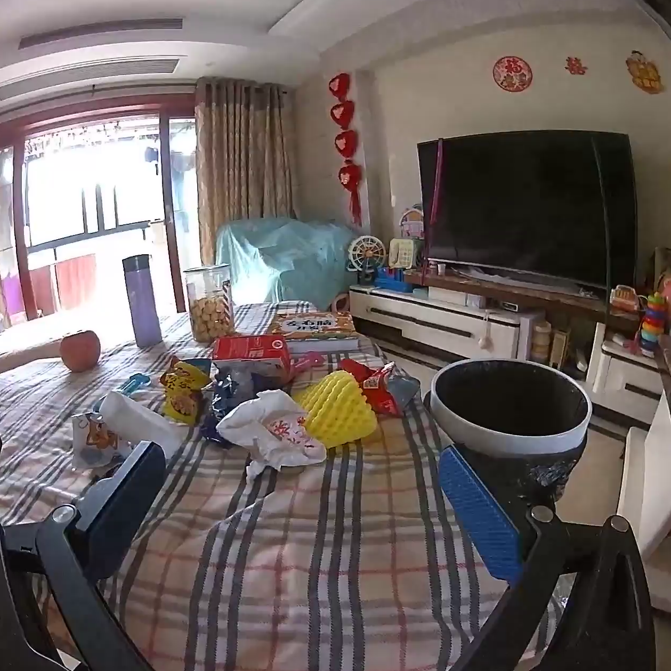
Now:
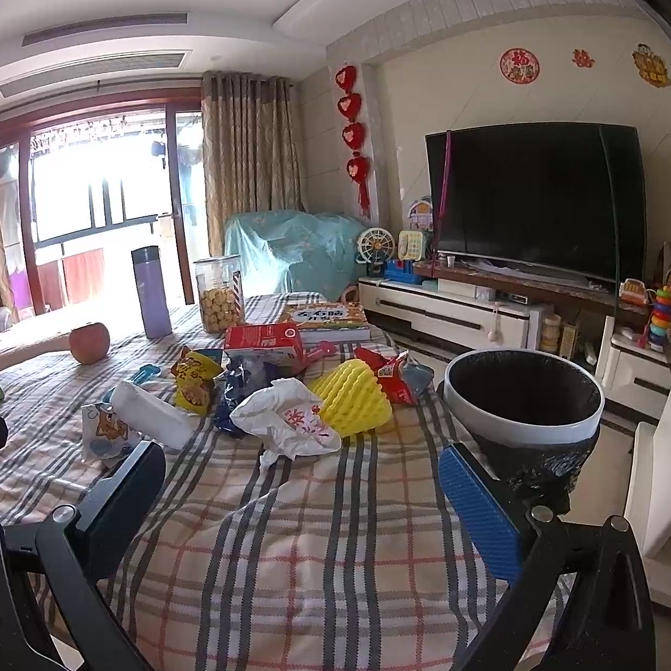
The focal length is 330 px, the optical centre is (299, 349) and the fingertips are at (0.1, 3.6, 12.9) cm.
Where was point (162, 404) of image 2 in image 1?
[151, 414]
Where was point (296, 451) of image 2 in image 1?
[281, 462]
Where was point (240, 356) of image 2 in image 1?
[228, 367]
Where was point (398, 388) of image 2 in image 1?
[384, 399]
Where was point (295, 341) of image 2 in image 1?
[282, 352]
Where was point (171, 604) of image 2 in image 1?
[160, 611]
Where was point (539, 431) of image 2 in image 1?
[524, 442]
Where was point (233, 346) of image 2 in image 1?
[221, 356]
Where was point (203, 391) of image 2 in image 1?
[192, 402]
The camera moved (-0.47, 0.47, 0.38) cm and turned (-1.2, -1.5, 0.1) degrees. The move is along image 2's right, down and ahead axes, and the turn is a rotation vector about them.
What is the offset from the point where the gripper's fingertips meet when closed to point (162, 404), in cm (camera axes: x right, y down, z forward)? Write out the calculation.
In image 1: (151, 414)
Lens distortion: too large to triangulate
Depth by eye ~ 29.5 cm
Right of the camera ~ -13.3 cm
Down from the camera ~ 5.3 cm
From the fingertips = (right, down, depth) - fingertips = (-13.3, 5.3, 29.5) - (0.1, 3.6, 12.9) = (-13.4, 1.7, 16.6) cm
Between the fingers? no
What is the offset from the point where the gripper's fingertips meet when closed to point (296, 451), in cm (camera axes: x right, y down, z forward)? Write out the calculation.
In image 1: (281, 462)
Lens distortion: small
With the camera's turn undone = (281, 462) rotated by (1.2, 1.5, -0.1) degrees = (290, 454)
Disparity in x = 290 - 296 = -6 px, too small to triangulate
Depth by eye ~ 24.1 cm
Right of the camera ~ -0.3 cm
Down from the camera ~ 7.6 cm
From the fingertips = (right, down, depth) - fingertips = (-0.3, 7.6, 24.1) - (0.1, 3.6, 12.9) = (-0.4, 4.0, 11.2) cm
Between the fingers? no
